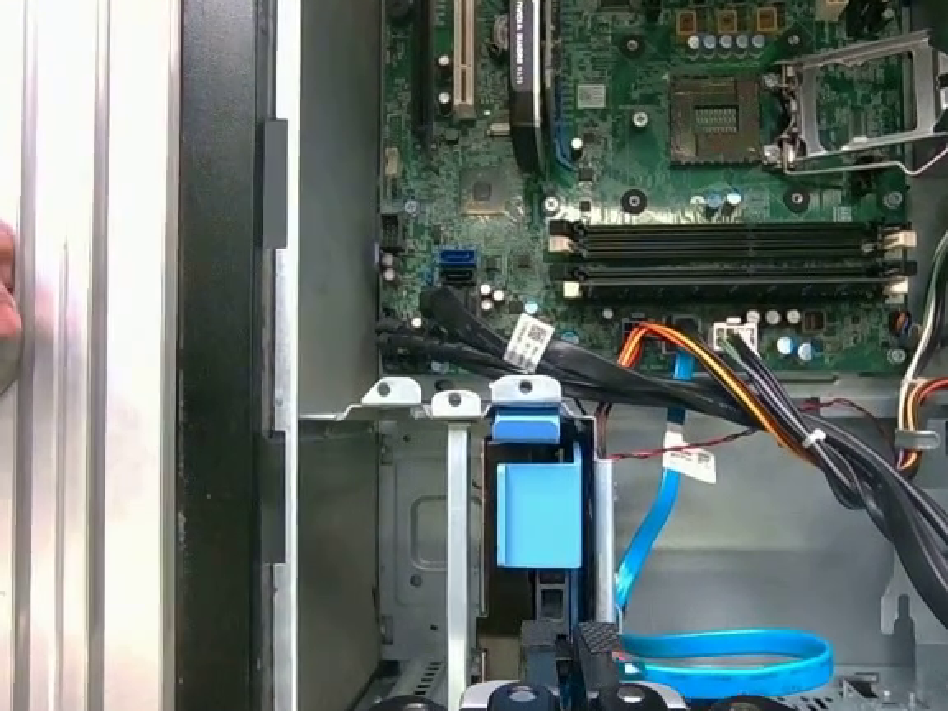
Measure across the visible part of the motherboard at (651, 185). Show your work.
Real size ≈ 24.3 cm
Edges: (381, 185), (906, 185)
Size in pixels = 906 − 381 = 525 px
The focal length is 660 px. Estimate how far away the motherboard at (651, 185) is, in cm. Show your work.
Depth = focal length × real size / size in pixels = 660 × 24.3 / 525 = 30.5 cm
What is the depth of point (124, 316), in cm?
33.7
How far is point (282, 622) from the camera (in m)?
0.156
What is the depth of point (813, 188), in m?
0.300
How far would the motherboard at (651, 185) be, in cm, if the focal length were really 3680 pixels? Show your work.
Depth = focal length × real size / size in pixels = 3680 × 24.3 / 525 = 170.3 cm
